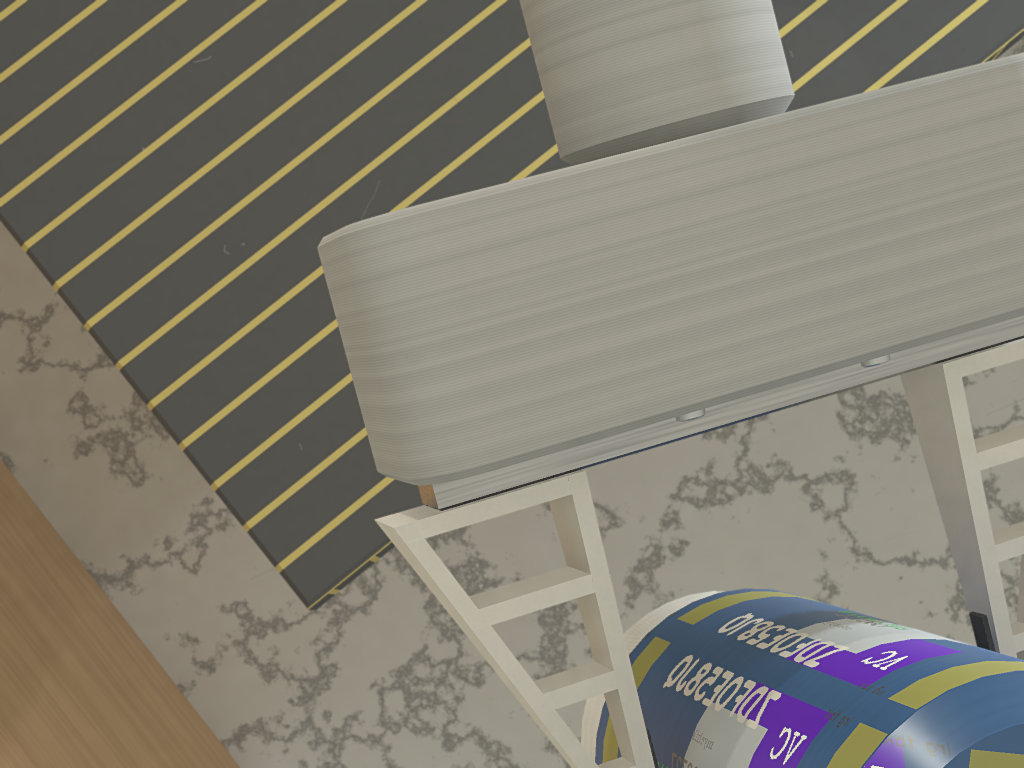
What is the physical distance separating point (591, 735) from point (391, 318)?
12.5 centimetres

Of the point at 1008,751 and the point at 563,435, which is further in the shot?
the point at 563,435

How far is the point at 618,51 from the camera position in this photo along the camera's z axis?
0.29 metres

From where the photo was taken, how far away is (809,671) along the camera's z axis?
0.29m

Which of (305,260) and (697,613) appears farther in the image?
(305,260)

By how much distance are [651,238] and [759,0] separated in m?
0.05

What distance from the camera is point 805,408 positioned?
1412 millimetres

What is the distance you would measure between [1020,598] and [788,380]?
0.08m

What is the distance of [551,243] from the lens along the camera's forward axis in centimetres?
27.6

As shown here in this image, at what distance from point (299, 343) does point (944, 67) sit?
248mm

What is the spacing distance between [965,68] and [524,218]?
81 mm

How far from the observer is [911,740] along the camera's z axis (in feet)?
0.82

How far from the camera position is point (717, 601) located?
1.150 ft

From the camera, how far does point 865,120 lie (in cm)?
29.0

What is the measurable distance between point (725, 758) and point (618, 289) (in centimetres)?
7.9

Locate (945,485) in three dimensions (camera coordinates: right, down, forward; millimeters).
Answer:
(78, 18, 322)

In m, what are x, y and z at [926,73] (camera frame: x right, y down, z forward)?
(0.147, -0.110, 0.629)

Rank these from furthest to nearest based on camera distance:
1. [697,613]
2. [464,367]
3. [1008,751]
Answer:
[697,613], [464,367], [1008,751]

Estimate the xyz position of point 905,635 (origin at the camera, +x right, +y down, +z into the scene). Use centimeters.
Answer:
(6.5, 4.2, 29.4)

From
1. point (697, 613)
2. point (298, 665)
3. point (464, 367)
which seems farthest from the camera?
point (298, 665)

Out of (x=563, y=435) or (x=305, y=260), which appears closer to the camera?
(x=563, y=435)

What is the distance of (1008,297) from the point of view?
0.30 m

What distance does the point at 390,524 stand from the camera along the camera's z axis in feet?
0.95
